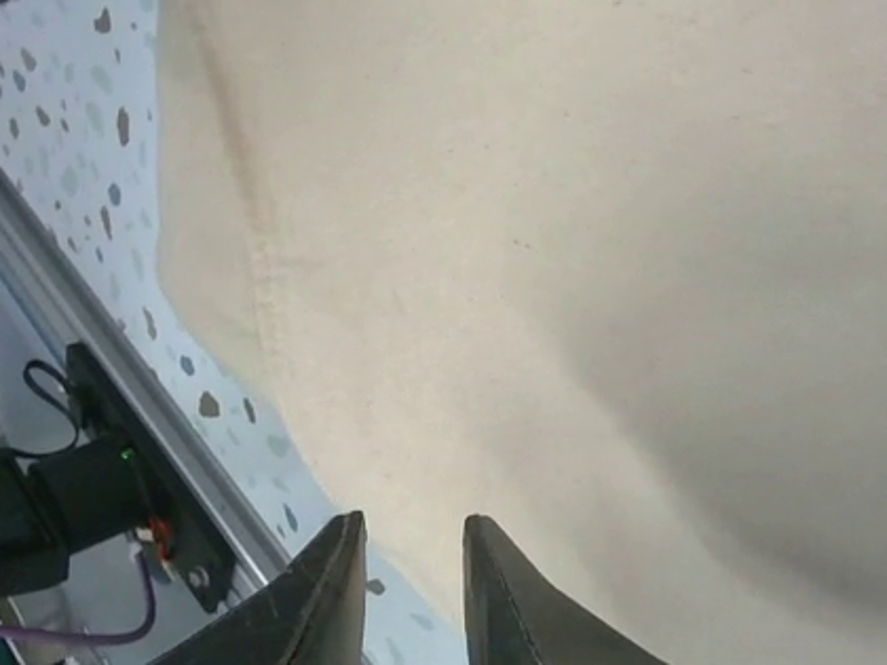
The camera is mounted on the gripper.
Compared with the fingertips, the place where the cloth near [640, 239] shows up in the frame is higher.
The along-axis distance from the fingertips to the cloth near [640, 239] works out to 47 millimeters.
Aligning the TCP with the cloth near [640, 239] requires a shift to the right.
